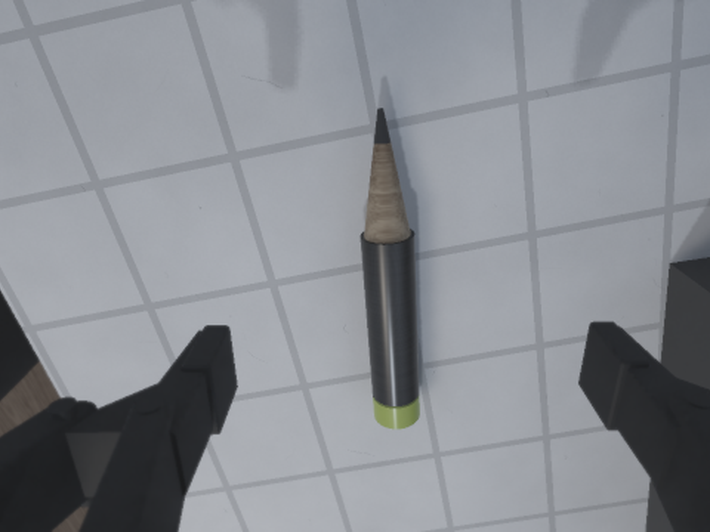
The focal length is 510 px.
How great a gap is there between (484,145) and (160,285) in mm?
130

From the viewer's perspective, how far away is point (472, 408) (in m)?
0.219

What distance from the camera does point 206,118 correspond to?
6.70 inches

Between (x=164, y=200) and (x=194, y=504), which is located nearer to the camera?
(x=164, y=200)

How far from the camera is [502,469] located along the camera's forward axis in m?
0.233

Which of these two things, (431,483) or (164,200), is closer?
(164,200)

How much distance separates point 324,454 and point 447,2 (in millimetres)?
187

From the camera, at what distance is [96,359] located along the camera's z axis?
210mm

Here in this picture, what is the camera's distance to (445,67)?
163 mm

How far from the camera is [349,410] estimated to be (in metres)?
0.220

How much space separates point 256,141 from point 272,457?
14.1cm

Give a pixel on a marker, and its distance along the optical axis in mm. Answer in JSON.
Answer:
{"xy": [389, 290], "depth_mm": 175}

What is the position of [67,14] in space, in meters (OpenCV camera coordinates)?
(-0.088, -0.077, 0.158)

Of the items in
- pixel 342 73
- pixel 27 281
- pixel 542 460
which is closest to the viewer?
pixel 342 73

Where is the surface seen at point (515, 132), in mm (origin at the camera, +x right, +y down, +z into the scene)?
(54, -45, 171)

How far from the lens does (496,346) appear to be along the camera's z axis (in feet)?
0.675

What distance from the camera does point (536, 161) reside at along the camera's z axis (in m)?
0.175

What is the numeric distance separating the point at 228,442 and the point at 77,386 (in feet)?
0.220
